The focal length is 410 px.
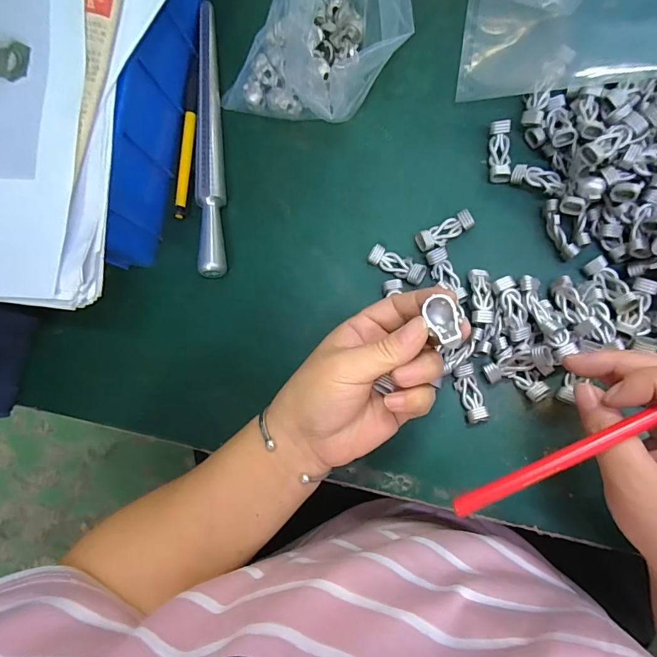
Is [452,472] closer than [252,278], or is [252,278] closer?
[452,472]

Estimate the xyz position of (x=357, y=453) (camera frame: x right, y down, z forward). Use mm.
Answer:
(18, 77, 244)

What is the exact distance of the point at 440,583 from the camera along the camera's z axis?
0.235 meters

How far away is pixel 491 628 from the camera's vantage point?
0.675 feet

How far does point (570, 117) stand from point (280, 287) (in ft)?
0.821

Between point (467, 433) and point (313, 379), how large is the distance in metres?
0.138

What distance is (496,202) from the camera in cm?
31.7

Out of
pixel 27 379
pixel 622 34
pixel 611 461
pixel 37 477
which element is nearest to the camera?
pixel 611 461

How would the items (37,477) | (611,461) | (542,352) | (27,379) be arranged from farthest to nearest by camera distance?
1. (37,477)
2. (27,379)
3. (542,352)
4. (611,461)

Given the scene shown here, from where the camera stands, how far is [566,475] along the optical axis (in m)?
0.279

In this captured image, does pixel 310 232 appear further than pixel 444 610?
Yes

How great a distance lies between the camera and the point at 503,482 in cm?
20.7

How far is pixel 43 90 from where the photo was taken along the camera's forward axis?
0.898 feet

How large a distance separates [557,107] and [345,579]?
354 mm

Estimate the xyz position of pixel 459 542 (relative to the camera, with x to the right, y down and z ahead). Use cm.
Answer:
(10.0, 16.3, 29.6)

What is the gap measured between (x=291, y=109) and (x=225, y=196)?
0.090 m

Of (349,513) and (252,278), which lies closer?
(252,278)

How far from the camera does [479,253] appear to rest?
1.025 ft

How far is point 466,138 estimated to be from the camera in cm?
32.6

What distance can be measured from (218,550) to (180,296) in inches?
8.02

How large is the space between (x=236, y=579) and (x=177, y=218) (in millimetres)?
280

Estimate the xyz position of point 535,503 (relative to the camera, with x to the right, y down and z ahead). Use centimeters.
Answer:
(15.1, 12.8, 28.3)

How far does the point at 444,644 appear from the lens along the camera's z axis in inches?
7.58
